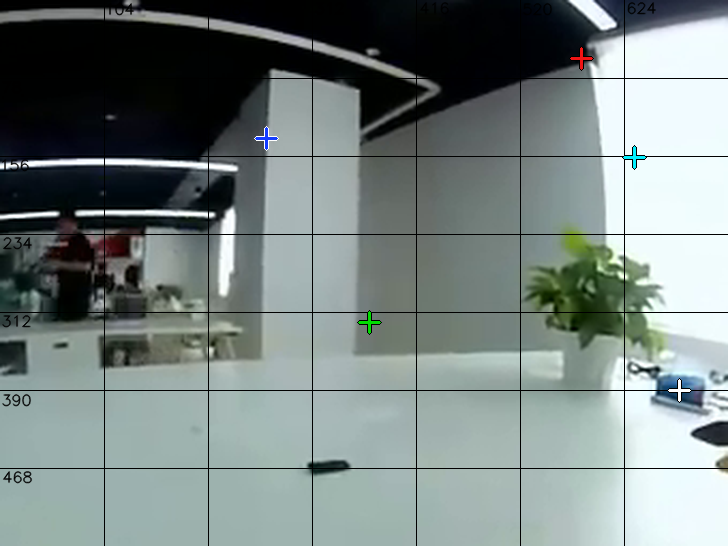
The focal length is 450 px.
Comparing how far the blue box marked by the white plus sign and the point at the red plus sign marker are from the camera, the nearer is the blue box marked by the white plus sign.
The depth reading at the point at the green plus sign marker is 4.75 m.
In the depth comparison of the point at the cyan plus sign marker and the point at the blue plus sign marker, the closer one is the point at the cyan plus sign marker.
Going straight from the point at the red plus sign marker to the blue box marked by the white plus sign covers 2.61 m.
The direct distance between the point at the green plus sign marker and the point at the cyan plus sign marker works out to 3.14 m.
